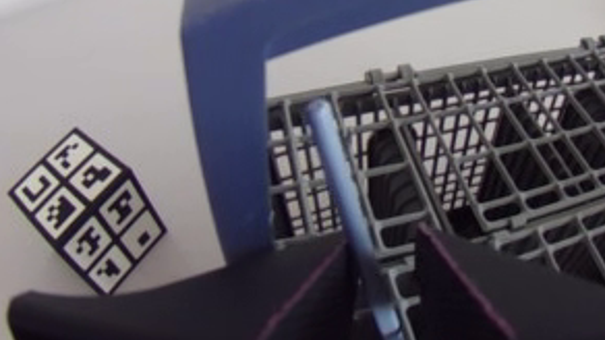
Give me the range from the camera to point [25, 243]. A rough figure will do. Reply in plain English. The distance between the lens and point [25, 243] is 285 millimetres.
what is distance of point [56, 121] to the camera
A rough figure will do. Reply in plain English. In this image, the depth of point [56, 121] is roughly 359 millimetres.
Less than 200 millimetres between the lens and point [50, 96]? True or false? False.
